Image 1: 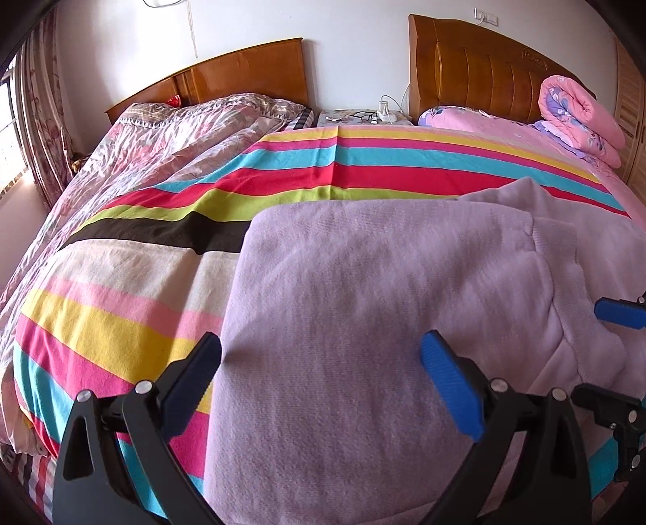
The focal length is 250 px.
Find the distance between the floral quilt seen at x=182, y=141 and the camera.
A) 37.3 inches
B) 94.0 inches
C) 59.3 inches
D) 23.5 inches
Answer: A
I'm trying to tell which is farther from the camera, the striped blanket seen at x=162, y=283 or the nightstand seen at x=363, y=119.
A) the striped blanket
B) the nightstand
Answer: B
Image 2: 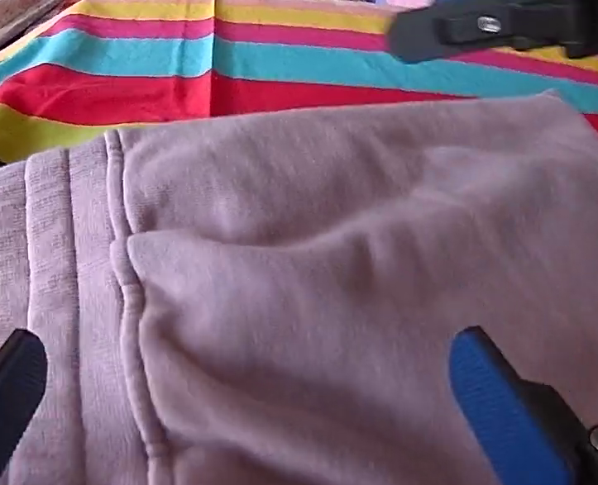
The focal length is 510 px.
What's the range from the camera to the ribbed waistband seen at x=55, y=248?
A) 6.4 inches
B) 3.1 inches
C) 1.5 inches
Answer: A
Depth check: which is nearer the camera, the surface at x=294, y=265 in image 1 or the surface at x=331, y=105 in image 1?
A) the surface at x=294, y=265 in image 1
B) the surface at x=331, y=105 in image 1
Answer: A
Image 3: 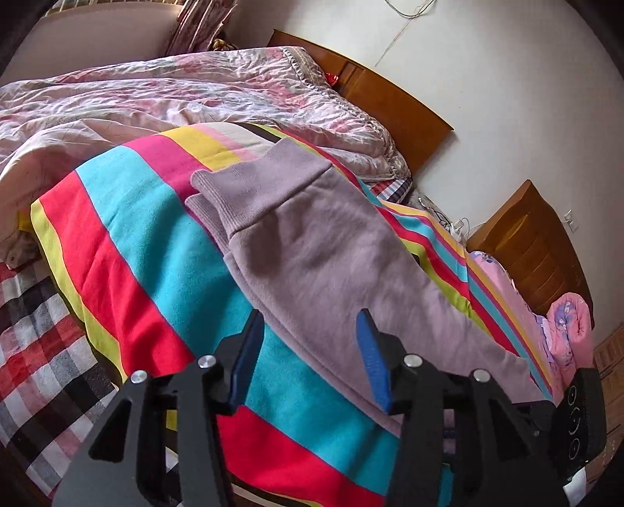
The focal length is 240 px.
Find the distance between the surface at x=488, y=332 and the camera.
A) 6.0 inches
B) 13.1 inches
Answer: B
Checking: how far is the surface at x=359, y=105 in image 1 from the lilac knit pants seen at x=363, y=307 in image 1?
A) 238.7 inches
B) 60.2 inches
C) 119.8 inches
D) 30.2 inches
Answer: B
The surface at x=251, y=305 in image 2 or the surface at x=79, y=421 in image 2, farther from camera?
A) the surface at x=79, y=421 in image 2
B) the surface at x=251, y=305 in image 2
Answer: B
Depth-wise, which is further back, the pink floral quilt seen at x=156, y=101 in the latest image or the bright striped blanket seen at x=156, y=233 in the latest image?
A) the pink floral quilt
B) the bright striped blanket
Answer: A
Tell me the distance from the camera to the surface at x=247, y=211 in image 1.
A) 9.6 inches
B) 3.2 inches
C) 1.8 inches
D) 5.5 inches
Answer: A
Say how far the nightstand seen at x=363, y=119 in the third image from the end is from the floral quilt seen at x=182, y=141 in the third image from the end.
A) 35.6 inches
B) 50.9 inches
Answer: A
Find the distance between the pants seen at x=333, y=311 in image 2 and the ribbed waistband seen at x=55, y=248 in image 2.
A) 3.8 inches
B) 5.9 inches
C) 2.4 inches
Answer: A
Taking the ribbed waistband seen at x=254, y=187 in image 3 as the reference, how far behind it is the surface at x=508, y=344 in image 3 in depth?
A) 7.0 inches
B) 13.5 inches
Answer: A
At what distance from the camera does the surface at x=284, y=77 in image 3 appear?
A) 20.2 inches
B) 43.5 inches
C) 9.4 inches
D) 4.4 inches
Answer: B
